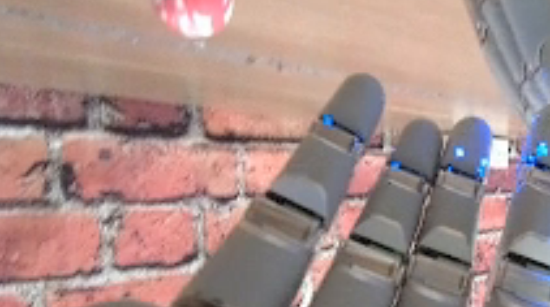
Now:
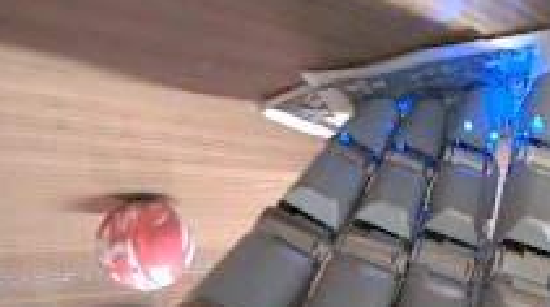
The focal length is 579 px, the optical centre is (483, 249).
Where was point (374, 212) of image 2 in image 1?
moved
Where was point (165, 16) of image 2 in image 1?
out of view
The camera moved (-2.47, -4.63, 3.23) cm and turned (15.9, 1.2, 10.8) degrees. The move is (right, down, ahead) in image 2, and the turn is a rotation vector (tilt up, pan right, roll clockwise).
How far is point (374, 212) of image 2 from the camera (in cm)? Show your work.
In image 1: it moved, so can't triangulate
Estimated depth ~ 11.3 cm
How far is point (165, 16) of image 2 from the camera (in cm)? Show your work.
In image 1: out of view, so can't triangulate
Estimated depth ~ 10.5 cm
